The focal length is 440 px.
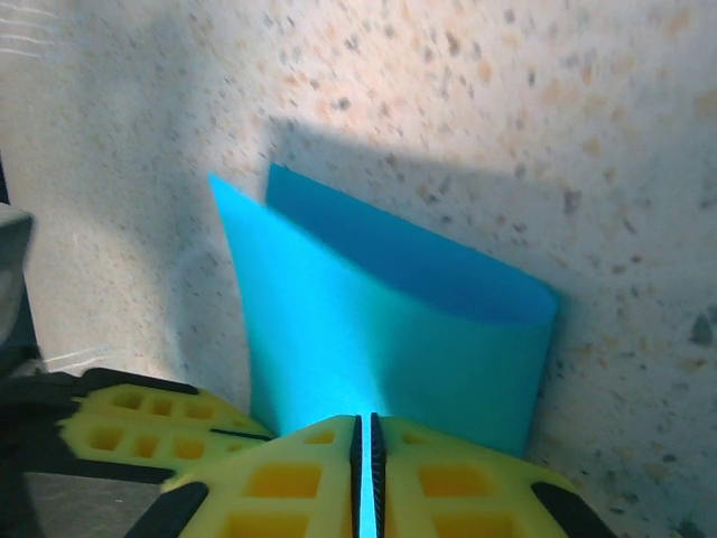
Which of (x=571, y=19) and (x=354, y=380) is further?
(x=354, y=380)

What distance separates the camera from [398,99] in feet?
0.30

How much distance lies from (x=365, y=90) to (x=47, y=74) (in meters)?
0.32

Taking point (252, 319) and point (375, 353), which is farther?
point (252, 319)

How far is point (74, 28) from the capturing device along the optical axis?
0.24 metres

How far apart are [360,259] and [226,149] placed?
0.07m

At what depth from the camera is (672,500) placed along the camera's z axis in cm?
6.6

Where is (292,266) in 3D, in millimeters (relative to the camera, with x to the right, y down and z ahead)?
(-18, -2, 119)

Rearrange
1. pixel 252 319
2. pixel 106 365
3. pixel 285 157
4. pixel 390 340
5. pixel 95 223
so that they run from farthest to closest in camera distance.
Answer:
pixel 106 365 > pixel 95 223 > pixel 252 319 > pixel 285 157 > pixel 390 340

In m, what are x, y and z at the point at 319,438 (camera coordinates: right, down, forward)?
(-0.007, 0.029, 0.078)

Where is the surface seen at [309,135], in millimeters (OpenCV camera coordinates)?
(-13, -35, 112)

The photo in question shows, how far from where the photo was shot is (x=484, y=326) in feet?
0.26

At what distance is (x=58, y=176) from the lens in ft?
1.09

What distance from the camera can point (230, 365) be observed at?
17.0cm

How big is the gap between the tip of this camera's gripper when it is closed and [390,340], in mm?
21

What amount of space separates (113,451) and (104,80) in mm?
185

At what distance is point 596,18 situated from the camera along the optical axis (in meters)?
0.06

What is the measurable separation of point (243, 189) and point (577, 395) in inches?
4.32

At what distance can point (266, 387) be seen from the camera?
5.89 inches

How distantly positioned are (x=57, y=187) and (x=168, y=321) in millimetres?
216

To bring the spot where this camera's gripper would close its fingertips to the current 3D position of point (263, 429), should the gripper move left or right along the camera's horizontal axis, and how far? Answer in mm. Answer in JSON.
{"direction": "left", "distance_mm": 35}

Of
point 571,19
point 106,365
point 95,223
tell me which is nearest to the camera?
point 571,19

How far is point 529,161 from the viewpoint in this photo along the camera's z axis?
0.240 ft

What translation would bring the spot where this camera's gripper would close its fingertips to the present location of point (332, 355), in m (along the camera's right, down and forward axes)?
(-0.009, -0.013, 0.020)

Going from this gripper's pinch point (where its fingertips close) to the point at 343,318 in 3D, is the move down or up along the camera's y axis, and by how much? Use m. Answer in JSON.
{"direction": "up", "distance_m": 0.024}

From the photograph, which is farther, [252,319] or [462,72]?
[252,319]

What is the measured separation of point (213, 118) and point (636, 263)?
13.2 cm
